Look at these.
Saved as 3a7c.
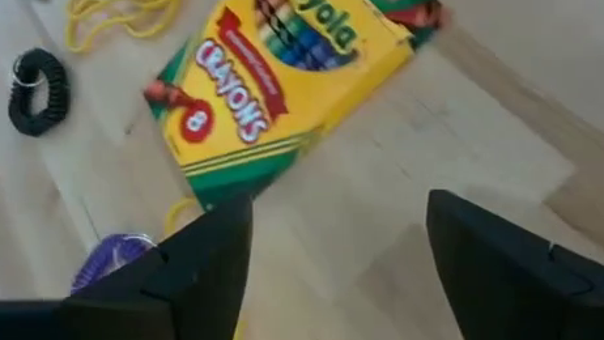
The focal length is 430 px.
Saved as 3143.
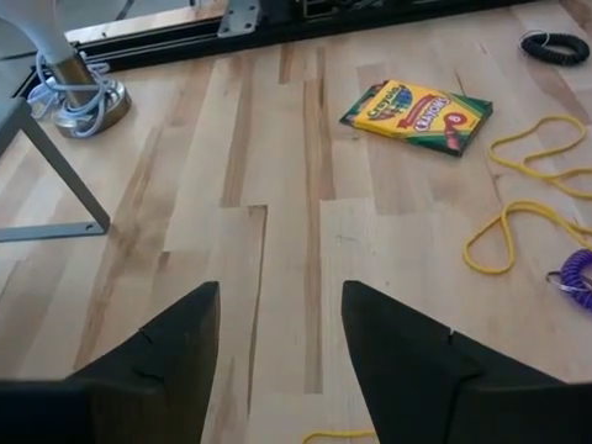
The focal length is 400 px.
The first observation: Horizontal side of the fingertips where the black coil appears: left
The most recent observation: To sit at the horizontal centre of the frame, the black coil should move left.
